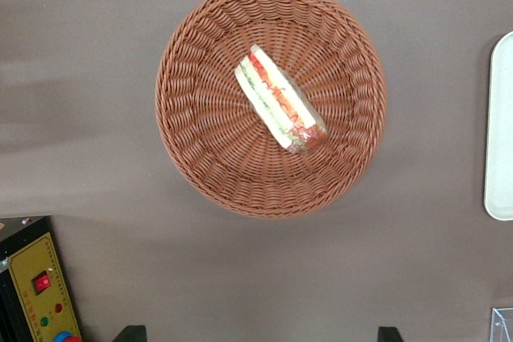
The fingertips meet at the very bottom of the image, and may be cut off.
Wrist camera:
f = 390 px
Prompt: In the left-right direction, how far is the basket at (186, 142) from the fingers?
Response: 13.2 centimeters left.

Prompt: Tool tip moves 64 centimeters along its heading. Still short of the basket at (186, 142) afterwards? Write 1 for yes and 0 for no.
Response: 0

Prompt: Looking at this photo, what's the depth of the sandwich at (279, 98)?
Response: 44.8 centimeters.

